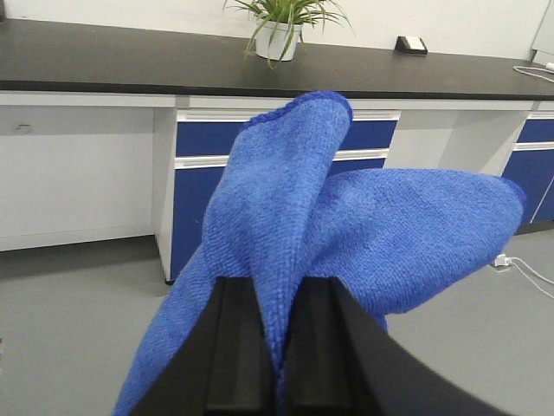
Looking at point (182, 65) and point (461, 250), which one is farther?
point (182, 65)

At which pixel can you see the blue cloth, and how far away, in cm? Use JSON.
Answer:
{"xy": [347, 217], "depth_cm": 13.3}

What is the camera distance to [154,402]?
0.067 m

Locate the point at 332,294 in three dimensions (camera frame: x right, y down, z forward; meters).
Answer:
(0.013, 0.023, 0.101)

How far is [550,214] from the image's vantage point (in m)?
2.352

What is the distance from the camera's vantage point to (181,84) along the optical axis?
3.748 feet

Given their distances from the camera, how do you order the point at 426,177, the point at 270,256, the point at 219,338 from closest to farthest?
the point at 219,338
the point at 270,256
the point at 426,177

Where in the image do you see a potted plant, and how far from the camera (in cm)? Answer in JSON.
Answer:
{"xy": [281, 25], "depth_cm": 145.5}

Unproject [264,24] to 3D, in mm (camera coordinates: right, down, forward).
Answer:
(-41, -583, 1471)

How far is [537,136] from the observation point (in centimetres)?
195.1

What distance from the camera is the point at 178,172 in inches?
50.09

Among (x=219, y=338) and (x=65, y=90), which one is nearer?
(x=219, y=338)

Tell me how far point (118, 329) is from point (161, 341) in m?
1.377

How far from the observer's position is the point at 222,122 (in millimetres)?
1247

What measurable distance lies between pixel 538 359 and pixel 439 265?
175.1cm

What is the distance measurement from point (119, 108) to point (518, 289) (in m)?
1.792

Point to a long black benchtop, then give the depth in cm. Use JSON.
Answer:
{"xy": [130, 61], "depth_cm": 125.8}

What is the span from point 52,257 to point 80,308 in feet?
0.995

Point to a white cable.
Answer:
(522,261)

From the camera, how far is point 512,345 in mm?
1573

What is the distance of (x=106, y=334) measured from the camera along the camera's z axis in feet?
4.399
